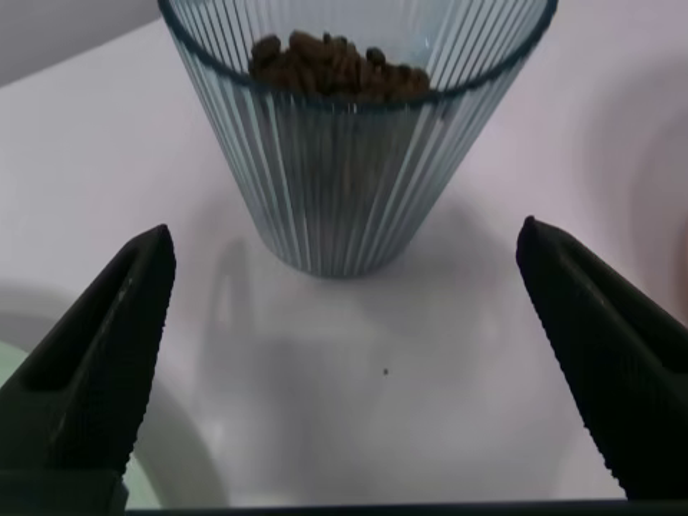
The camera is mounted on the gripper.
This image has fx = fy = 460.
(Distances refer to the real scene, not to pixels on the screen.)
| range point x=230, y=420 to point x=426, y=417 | 6.9 cm. |
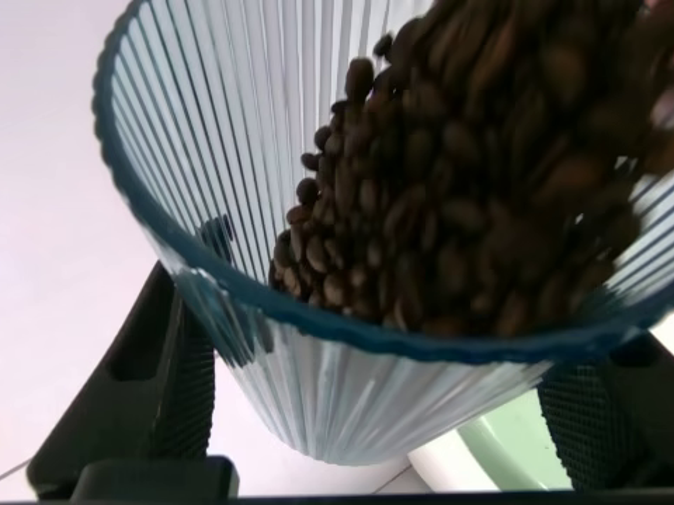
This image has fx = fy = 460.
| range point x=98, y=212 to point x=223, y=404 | 26.0 cm. |
